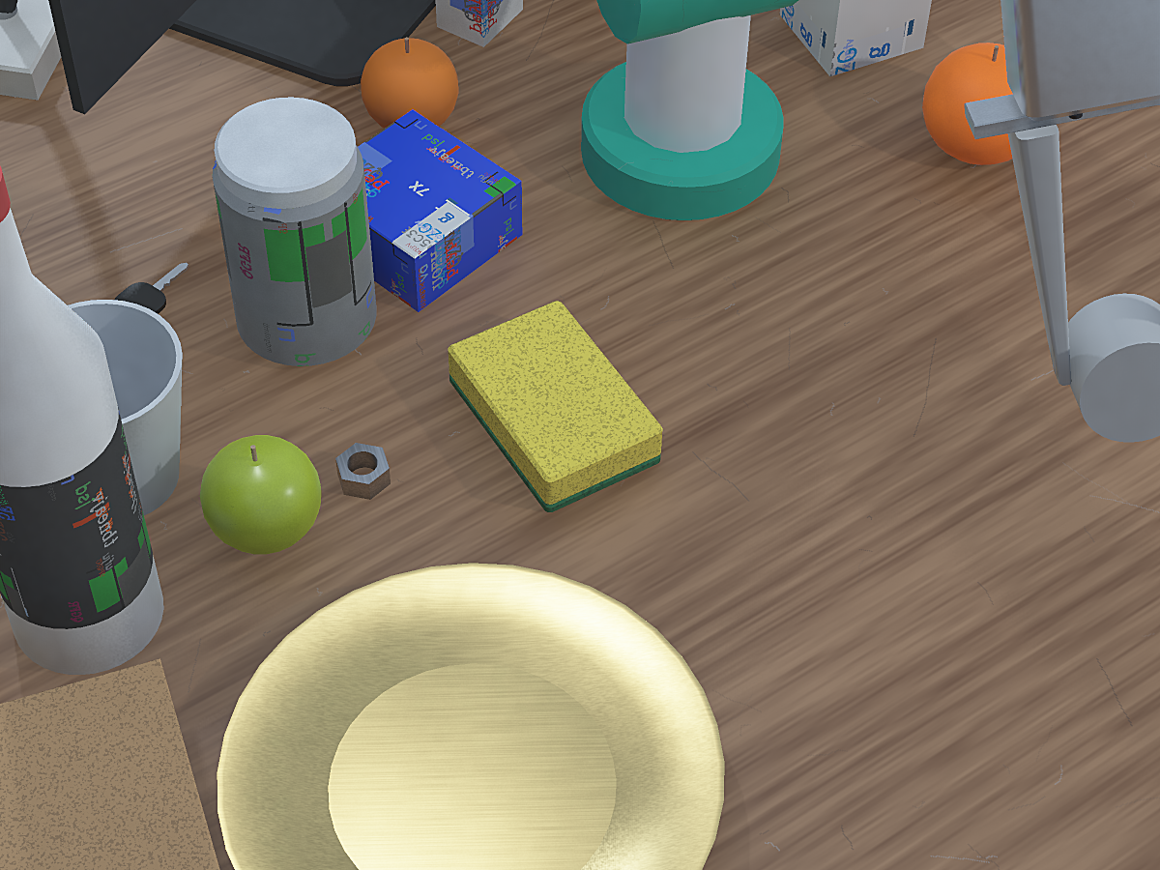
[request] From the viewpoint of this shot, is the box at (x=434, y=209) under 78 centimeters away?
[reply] No
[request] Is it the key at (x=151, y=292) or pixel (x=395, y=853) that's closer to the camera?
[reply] The nearer one is pixel (x=395, y=853).
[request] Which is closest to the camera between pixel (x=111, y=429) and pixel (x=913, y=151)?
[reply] I'd say pixel (x=111, y=429).
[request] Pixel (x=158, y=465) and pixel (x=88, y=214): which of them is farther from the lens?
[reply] Pixel (x=88, y=214) is farther.
